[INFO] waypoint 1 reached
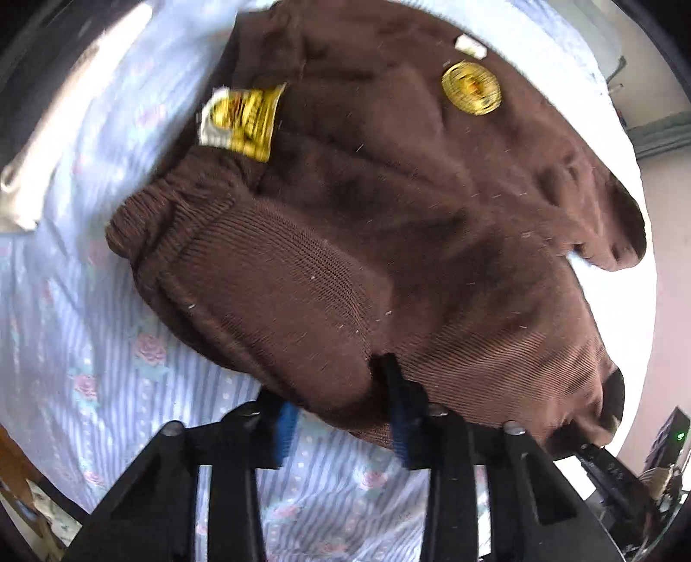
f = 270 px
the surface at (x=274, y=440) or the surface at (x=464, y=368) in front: the surface at (x=274, y=440)
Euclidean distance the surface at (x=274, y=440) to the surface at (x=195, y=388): 6.5 cm
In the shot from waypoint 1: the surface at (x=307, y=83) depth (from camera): 9.8 cm
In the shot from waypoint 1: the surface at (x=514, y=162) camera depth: 13.0 cm
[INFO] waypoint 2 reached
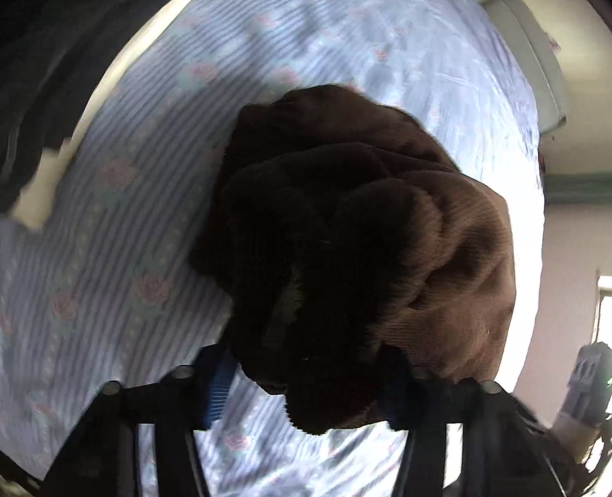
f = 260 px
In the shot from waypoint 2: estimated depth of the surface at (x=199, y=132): 14.3 cm
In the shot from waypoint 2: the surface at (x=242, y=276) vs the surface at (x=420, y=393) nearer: the surface at (x=420, y=393)
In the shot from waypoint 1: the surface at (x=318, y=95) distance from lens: 9.9 cm
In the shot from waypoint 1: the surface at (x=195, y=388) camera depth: 11.1 cm
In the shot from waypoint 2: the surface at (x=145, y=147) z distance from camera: 12.7 cm
